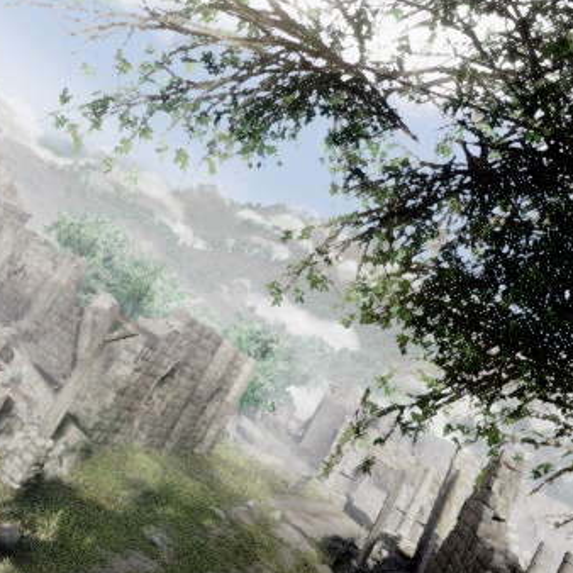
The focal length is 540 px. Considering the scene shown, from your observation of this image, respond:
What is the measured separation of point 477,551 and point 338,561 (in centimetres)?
1056

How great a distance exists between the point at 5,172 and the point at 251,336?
73.3ft

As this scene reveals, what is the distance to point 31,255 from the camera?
2961 cm

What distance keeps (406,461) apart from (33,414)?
103 feet

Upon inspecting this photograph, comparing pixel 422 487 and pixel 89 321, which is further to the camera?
pixel 422 487

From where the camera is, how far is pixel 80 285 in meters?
29.1

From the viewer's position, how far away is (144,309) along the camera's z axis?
126 feet

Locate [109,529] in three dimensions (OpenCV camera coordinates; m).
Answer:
(-4.38, 5.87, 13.15)

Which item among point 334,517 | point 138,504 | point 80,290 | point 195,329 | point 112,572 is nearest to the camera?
point 112,572

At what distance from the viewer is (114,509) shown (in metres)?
14.9

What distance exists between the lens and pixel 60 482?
14208mm

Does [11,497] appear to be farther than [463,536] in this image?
No

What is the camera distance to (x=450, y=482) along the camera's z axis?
32.1 m

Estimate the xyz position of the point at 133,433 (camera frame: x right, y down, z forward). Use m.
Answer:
(-6.53, 6.07, 22.44)

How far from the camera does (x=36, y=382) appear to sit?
17.6m

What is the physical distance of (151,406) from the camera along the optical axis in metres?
22.8

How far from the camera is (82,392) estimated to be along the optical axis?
26.1 m

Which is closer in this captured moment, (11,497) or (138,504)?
(11,497)

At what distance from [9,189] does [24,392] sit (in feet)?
84.1

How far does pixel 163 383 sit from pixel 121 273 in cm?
1860

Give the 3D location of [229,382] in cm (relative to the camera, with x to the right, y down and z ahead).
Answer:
(-328, 507, 2963)

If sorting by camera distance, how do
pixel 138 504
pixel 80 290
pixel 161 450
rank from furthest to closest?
pixel 80 290
pixel 161 450
pixel 138 504

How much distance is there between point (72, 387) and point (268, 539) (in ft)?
37.9
